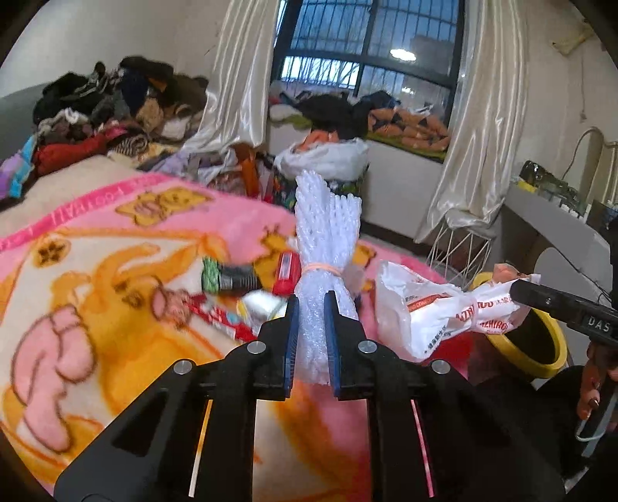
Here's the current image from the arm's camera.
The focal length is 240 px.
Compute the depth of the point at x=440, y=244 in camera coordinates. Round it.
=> 128 centimetres.
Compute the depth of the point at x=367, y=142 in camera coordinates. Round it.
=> 139 centimetres.
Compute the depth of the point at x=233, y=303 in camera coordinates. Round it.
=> 25 centimetres.
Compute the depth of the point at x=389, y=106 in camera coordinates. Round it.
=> 132 centimetres.
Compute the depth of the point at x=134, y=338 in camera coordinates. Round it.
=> 17 centimetres.
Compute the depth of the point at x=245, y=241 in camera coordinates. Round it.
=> 35 centimetres.
